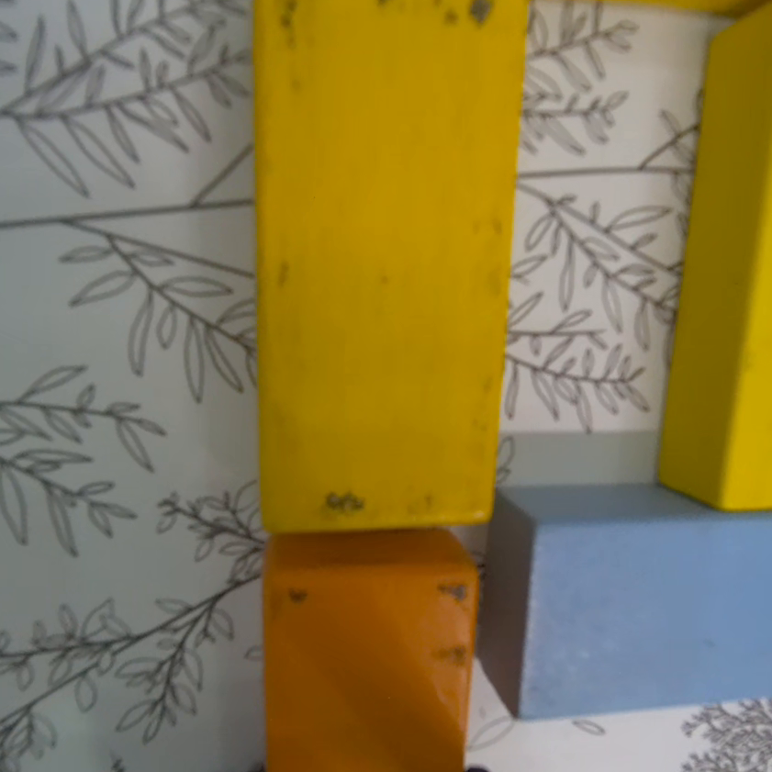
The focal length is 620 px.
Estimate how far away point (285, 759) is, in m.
0.08
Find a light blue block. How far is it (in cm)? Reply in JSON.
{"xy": [693, 610], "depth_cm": 8.7}
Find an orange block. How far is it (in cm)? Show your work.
Location: (364, 665)
Opposite edges: (266, 767), (464, 767)
Size in pixels = 464 − 266 = 198 px
Physical size ≈ 2.6 cm
Depth = focal length × physical size ÷ size in pixels = 620 × 2.6 ÷ 198 = 8.1 cm
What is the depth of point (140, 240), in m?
0.08
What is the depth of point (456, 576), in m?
0.08
